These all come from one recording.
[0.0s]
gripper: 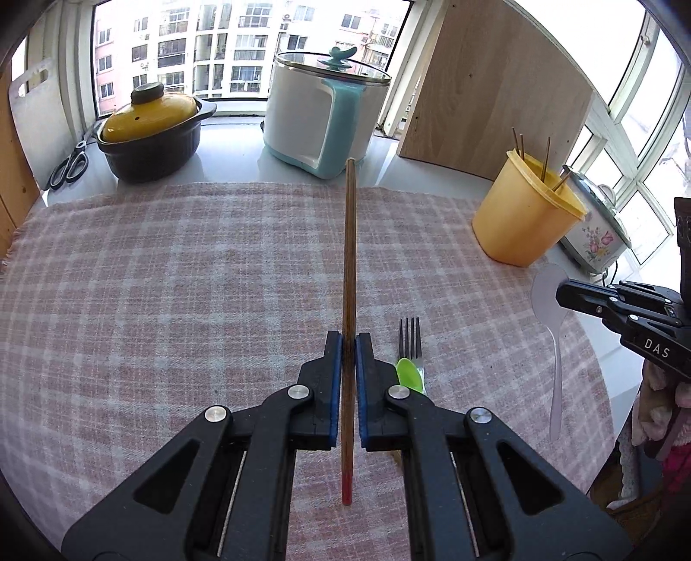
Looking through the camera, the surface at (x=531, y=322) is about 30.1 cm away.
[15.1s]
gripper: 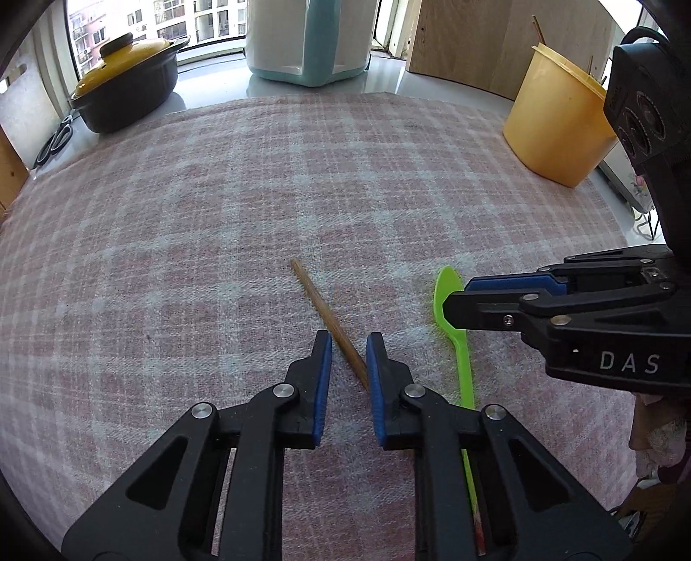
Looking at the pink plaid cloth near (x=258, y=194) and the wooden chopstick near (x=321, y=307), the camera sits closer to the wooden chopstick.
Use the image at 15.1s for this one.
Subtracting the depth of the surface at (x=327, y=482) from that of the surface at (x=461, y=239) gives 7.5 cm.
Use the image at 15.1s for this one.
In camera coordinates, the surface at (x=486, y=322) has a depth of 10.2 cm.
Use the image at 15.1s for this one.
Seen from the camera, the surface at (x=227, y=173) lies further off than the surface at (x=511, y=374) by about 4.4 cm.
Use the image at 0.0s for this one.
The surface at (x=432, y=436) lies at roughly 6.0 cm from the camera.
